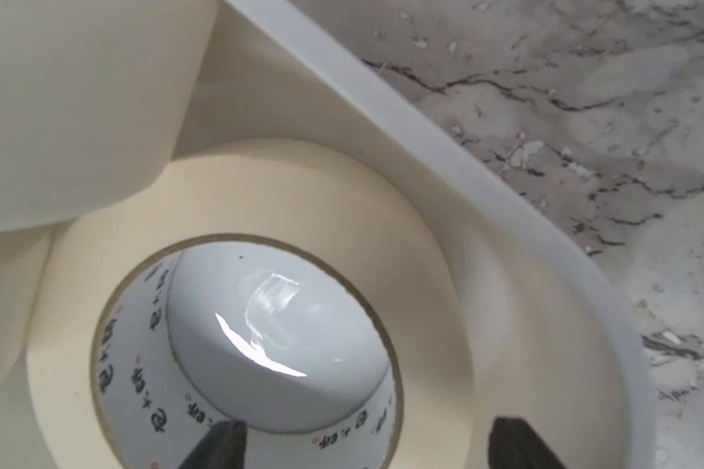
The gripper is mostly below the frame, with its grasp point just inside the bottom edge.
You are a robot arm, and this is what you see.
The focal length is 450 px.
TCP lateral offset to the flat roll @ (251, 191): Left by 25 millimeters
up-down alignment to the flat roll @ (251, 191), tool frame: Up by 40 millimeters
